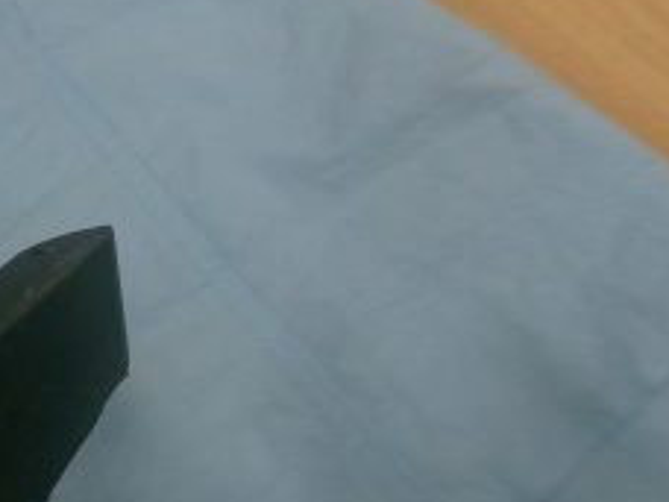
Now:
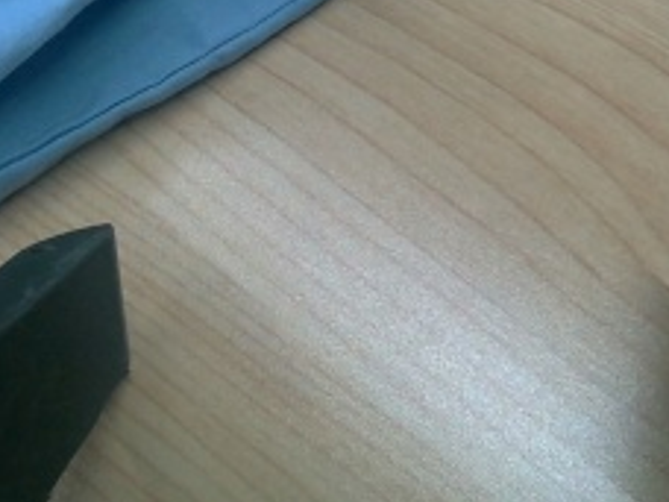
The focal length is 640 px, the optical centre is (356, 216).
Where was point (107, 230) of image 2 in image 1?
on the gripper
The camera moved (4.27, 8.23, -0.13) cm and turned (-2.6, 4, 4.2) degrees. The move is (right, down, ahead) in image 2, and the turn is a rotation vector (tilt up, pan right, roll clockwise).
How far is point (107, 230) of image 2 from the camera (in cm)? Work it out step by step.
Match in image 1: it moves with the camera, so can't triangulate
Depth ≈ 8.0 cm
